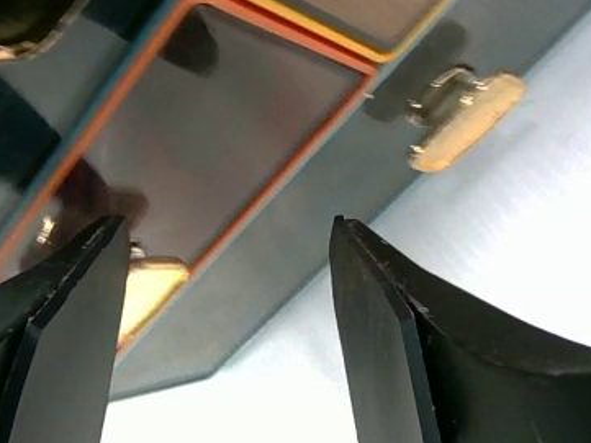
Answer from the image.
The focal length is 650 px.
Prompt: How much is the width of the brass knob at pixel (x=459, y=107)? (Unit: meters) Return JSON.
Response: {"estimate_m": 0.032}

Prompt: As seen in the photo, which lies farther from the camera: the drawer at pixel (x=184, y=152) or the brass knob at pixel (x=459, y=107)? Return JSON.
Response: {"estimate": "brass knob"}

